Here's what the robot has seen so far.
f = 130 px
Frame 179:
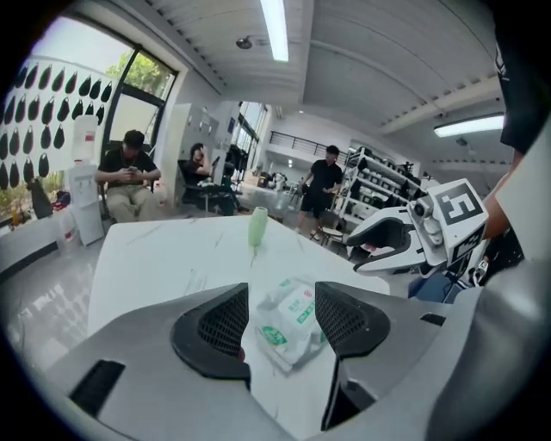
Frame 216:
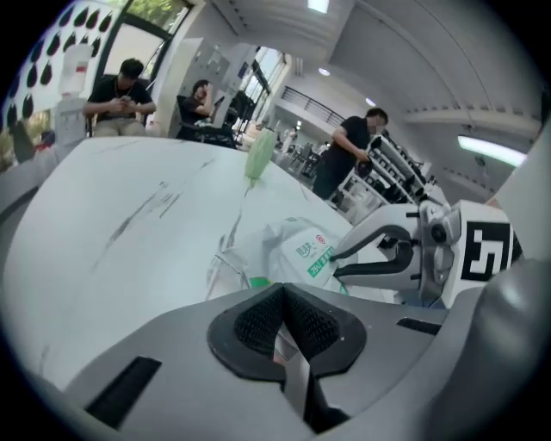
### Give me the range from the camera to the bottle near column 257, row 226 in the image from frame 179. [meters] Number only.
0.40

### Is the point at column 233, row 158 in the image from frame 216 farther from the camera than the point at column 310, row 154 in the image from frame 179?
No

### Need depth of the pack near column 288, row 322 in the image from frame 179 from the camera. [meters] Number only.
0.18

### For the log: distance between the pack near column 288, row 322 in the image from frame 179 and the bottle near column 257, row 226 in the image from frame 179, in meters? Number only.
0.28

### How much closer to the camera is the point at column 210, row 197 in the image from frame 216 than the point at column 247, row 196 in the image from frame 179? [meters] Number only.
3.39

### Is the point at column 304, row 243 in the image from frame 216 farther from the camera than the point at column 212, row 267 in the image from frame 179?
No

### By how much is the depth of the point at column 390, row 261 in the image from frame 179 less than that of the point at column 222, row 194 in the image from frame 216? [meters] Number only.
0.08

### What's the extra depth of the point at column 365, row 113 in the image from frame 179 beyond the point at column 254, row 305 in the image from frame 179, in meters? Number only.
1.77

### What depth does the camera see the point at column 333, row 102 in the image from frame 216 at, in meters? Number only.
4.06

